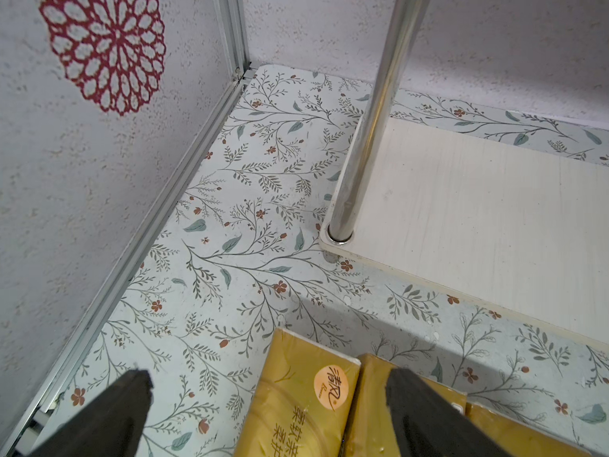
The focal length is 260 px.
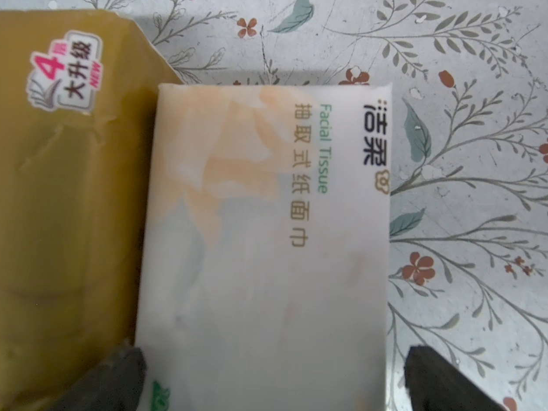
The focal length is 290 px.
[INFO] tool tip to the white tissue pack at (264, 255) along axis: 1.2 cm.
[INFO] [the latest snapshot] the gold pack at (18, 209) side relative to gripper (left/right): Left.
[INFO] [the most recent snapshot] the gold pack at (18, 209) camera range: 8.4 cm.
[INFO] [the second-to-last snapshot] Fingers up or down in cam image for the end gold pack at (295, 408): Down.
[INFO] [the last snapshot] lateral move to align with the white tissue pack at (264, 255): 0.6 cm to the left.
